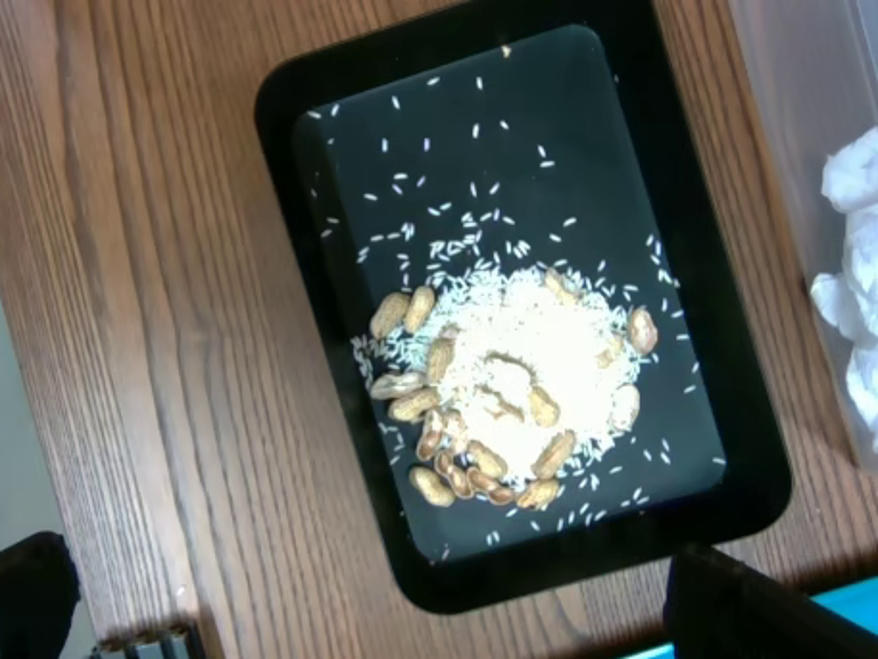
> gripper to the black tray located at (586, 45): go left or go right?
Right.
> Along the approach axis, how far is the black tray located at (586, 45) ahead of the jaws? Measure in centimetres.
28.2 centimetres.
